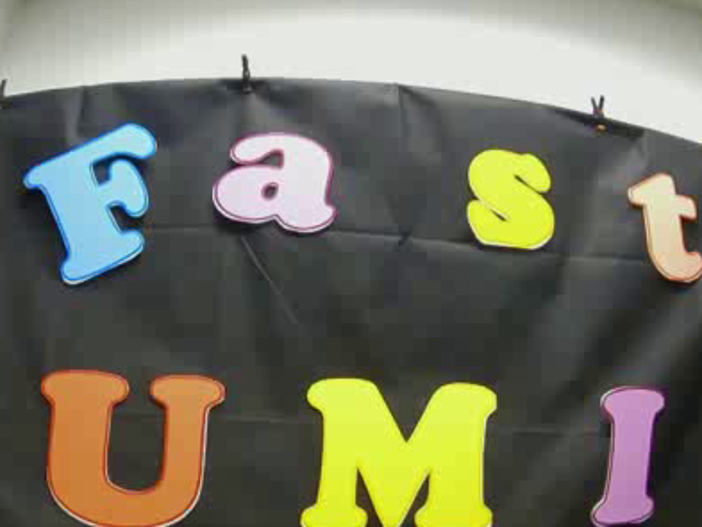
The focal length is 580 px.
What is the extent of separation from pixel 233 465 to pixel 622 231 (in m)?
0.898

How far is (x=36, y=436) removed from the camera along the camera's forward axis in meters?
0.821

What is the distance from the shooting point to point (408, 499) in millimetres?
864

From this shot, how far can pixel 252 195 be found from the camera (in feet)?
3.397

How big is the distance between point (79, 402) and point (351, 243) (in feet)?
1.868

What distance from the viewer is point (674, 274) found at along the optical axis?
1015 mm

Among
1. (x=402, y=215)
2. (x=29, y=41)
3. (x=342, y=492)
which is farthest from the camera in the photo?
(x=29, y=41)

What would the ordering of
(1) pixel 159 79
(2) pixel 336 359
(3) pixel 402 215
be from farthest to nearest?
(1) pixel 159 79
(3) pixel 402 215
(2) pixel 336 359

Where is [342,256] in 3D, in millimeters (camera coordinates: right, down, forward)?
(-15, -15, 1007)

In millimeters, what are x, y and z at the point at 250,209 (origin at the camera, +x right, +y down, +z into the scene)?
(-175, -114, 1023)

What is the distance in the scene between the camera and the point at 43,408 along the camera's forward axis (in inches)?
33.29

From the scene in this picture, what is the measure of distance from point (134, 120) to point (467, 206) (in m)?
0.673

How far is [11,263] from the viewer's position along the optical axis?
0.939m

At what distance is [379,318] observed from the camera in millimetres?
975

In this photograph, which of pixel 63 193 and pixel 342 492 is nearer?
pixel 342 492

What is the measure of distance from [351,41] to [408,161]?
479 millimetres

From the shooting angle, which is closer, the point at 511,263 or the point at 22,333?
the point at 22,333

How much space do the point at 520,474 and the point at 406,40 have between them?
1147 millimetres

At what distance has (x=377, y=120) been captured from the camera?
114.0cm

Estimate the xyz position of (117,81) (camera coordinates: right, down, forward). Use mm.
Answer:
(-506, -521, 1211)

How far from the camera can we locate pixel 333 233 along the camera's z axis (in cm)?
102.6

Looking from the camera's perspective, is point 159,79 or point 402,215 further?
point 159,79

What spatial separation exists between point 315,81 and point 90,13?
0.765 meters
